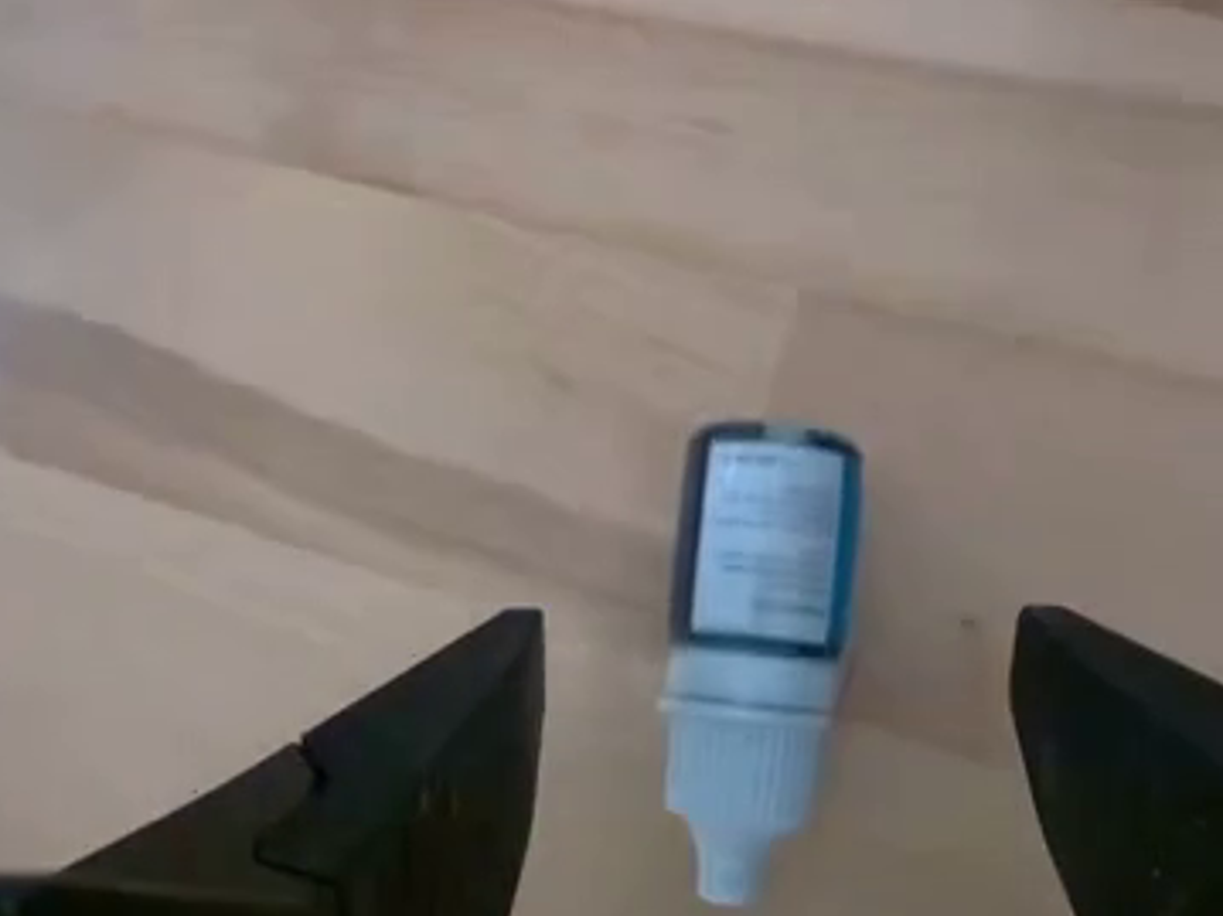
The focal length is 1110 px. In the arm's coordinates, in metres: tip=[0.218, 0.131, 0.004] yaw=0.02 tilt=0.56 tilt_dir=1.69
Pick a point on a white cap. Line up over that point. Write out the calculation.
White cap: pixel (744, 771)
Spot straight below the gripper: (745, 657)
Error right in the image ~ 0.000 m
Error up in the image ~ -0.012 m
Image right, in the arm's axes = (cos(yaw), sin(yaw)) = (cos(0.02), sin(0.02)) = (1.000, 0.020)
Image up, in the arm's axes = (-sin(yaw), cos(yaw)) = (-0.020, 1.000)
Move = error right * image right + error up * image up = 0.000 * (1.000, 0.020) + (-0.012) * (-0.020, 1.000) = (0.000, -0.012) m
Target = tip + move = (0.218, 0.131) + (0.000, -0.012) = (0.218, 0.119) m
Distance to move = sqrt(0.000**2 + (-0.012)**2) = 0.012 m
Already lined up (within 0.02 m)? 0.012 < 0.02, so yes
